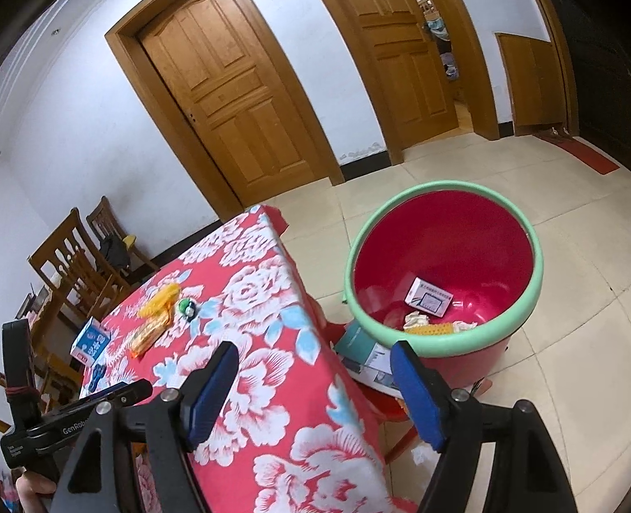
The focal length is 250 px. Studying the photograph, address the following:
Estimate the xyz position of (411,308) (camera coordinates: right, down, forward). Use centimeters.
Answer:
(18.2, 9.5, 44.6)

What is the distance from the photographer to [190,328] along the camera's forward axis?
0.303 m

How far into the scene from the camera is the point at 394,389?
1.329ft

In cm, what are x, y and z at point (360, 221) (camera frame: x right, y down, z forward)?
(23.6, -18.4, 131.8)

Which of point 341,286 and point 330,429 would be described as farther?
point 341,286

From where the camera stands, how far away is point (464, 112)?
2.048 meters

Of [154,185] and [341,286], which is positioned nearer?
[341,286]

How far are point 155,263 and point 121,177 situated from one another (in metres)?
0.915

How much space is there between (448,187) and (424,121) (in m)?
1.875

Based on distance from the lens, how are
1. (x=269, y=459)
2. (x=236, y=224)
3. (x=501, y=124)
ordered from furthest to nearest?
(x=501, y=124)
(x=236, y=224)
(x=269, y=459)

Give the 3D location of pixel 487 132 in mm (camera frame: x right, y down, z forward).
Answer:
(1341, -1012, 1471)

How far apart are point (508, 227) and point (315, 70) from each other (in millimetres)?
1492

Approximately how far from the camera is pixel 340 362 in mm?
227

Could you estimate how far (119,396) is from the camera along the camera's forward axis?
0.138m

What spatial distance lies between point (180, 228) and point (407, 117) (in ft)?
6.694

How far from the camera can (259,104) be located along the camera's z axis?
1552 millimetres

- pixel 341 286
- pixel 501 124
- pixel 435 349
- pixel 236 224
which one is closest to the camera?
pixel 435 349

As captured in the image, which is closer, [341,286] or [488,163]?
[341,286]

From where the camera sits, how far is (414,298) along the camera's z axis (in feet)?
1.390

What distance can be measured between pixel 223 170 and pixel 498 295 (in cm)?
203.1

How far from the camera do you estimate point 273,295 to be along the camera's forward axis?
27.9 cm

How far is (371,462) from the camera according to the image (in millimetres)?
120

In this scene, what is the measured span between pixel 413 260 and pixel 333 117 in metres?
1.370
